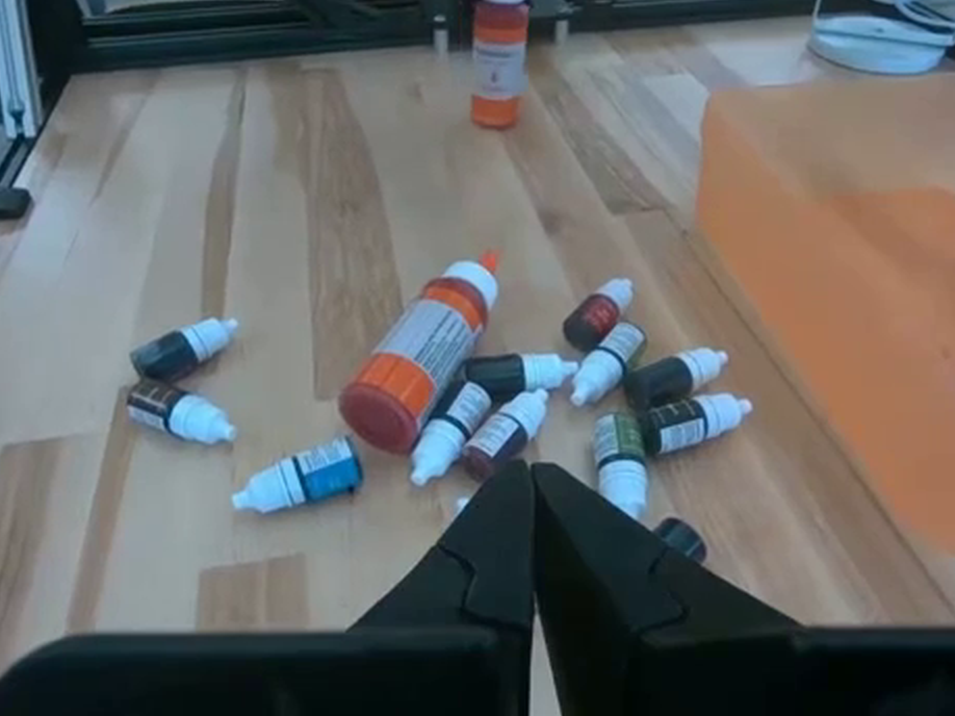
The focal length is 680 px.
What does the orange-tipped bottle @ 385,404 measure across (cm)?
3.3 cm

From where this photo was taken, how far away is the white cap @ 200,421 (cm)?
27.3 cm

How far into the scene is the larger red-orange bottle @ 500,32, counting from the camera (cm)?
43.8 cm

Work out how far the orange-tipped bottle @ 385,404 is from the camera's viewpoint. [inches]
10.3 in

